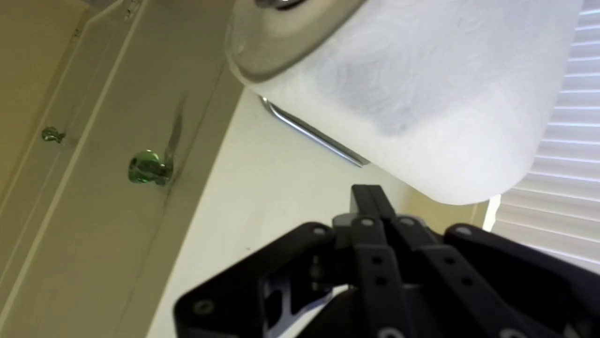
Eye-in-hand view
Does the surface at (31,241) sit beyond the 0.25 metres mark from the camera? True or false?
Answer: True.
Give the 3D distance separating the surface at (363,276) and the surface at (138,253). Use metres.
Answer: 0.255 metres.
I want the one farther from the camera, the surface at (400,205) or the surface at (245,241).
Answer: The surface at (400,205).
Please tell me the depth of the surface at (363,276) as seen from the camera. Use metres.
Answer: 0.090 metres.
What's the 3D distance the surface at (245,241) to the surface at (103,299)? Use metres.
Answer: 0.140 metres.
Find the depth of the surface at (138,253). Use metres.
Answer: 0.290 metres.
